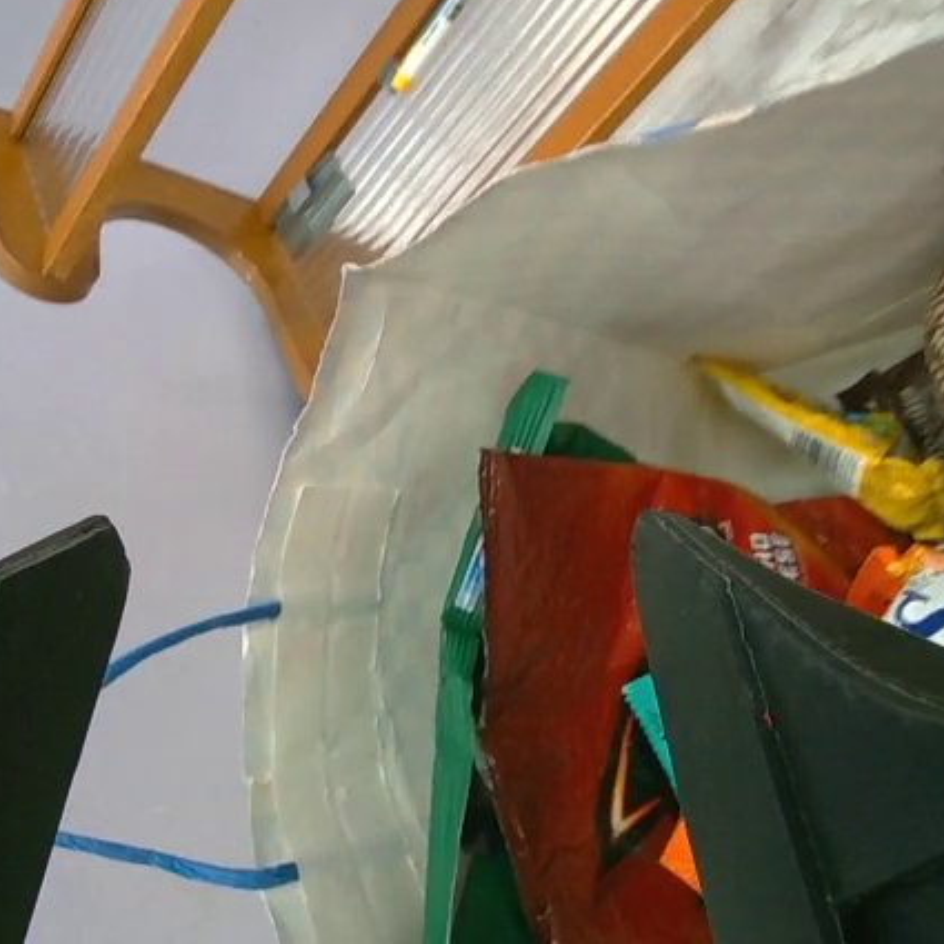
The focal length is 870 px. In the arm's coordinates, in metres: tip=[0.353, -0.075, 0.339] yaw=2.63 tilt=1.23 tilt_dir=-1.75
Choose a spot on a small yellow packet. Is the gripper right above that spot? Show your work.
Small yellow packet: pixel (907, 494)
Going straight down, the gripper lands at: (842, 575)
Error right in the image: about 0.022 m
Error up in the image: about 0.030 m
Image right, in the arm's axes = (cos(yaw), sin(yaw)) = (cos(2.63), sin(2.63)) = (-0.872, 0.490)
Image up, in the arm's axes = (-sin(yaw), cos(yaw)) = (-0.490, -0.872)
Move = error right * image right + error up * image up = 0.022 * (-0.872, 0.490) + 0.030 * (-0.490, -0.872) = (-0.034, -0.015) m
Goal = tip + move = (0.353, -0.075) + (-0.034, -0.015) = (0.319, -0.090) m
Distance to move = sqrt((-0.034)^2 + (-0.015)^2) = 0.037 m
Lined up (within 0.02 m)? 0.037 >= 0.02, so no
